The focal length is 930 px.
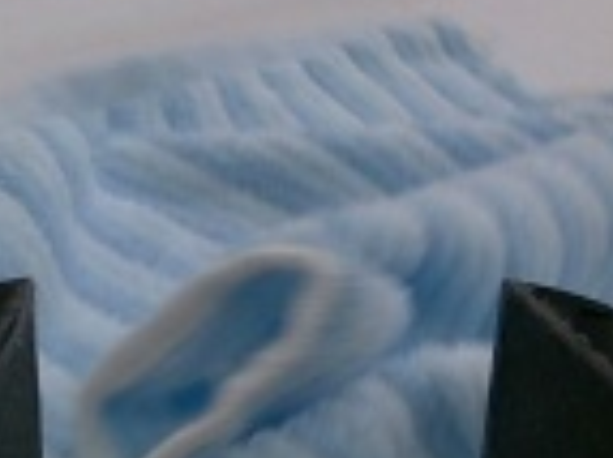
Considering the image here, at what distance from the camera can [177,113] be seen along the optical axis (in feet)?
0.83

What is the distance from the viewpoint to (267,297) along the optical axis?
0.13 metres

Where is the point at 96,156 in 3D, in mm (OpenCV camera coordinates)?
(-53, -18, 232)

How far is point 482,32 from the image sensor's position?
1.182ft

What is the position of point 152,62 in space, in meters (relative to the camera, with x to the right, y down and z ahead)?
(-0.044, -0.047, 0.263)

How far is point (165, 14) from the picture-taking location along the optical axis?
12.59 inches

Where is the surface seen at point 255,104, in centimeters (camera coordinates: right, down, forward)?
(-1.5, -3.4, 26.4)

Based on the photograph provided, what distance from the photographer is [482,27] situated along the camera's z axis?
0.36 metres

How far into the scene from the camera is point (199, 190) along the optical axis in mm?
228

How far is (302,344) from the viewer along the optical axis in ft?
0.44

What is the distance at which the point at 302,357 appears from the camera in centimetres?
13.2

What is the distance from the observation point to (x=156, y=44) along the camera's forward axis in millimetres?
302
